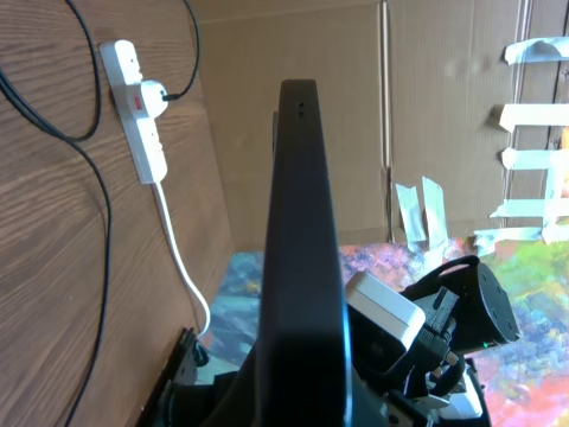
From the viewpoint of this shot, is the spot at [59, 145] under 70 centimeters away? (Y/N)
Y
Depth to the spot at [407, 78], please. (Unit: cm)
87.6 centimeters
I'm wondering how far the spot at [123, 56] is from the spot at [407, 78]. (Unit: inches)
24.1 inches
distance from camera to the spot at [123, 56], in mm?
541 millimeters
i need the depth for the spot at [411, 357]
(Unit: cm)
19.3 centimeters
